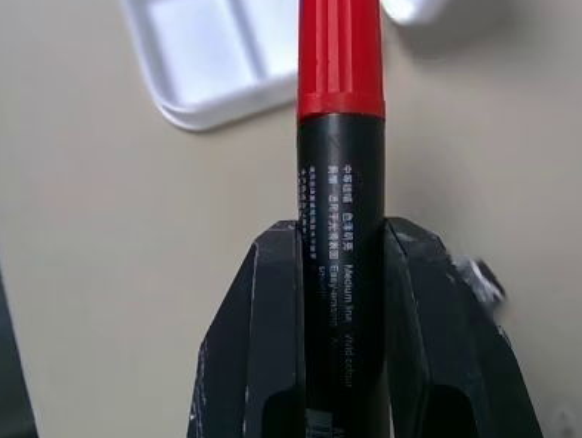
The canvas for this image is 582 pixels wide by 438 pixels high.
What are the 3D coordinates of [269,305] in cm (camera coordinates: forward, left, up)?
(9.6, 0.4, -1.4)

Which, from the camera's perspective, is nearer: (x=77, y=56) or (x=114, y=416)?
(x=114, y=416)

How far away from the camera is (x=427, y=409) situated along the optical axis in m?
0.083

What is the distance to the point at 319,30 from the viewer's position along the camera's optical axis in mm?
117

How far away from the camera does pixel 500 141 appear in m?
0.205

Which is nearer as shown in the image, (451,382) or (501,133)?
(451,382)

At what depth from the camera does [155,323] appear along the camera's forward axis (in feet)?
0.653

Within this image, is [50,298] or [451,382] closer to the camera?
[451,382]

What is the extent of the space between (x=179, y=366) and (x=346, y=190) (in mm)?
107

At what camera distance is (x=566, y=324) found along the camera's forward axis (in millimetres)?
190

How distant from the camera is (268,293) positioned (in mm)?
99

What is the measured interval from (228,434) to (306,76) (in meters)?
0.073

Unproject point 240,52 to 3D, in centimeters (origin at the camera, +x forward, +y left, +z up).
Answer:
(21.4, 1.9, 6.2)

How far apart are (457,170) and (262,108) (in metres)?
0.073

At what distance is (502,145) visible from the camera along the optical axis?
20.4cm

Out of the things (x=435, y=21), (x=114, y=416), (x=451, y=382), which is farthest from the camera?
(x=435, y=21)

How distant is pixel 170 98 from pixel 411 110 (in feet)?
0.289

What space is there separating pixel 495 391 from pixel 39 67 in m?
0.208

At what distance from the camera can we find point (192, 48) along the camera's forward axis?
0.711 ft

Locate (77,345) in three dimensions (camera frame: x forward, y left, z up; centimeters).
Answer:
(19.9, 7.3, -4.3)

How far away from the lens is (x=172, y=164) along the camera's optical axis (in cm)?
21.1

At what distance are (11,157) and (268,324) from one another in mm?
164

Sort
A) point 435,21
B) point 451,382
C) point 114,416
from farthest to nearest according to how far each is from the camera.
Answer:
point 435,21, point 114,416, point 451,382
